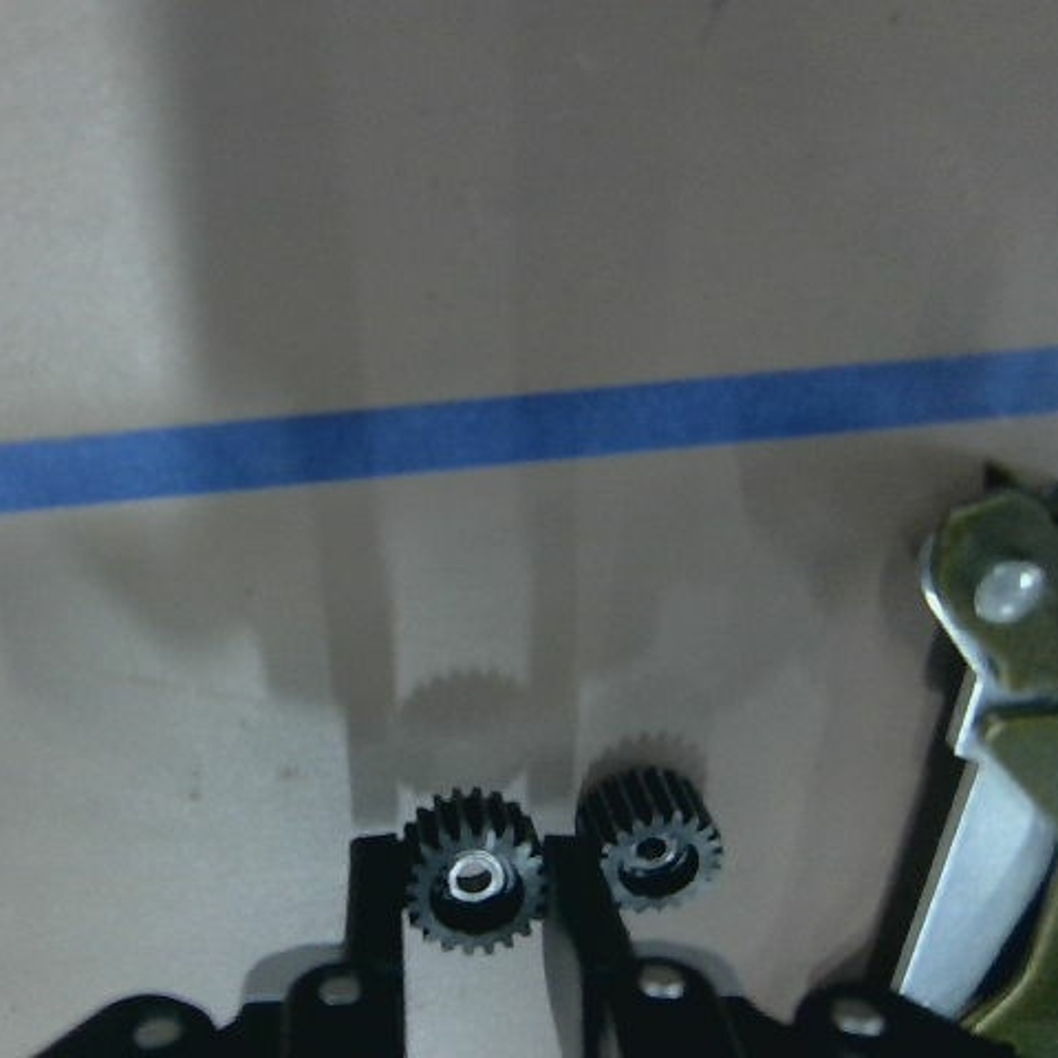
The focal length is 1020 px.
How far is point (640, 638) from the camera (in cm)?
15.5
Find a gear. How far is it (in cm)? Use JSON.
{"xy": [477, 891], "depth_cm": 15.6}
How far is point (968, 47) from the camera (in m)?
0.122
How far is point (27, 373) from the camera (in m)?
0.130
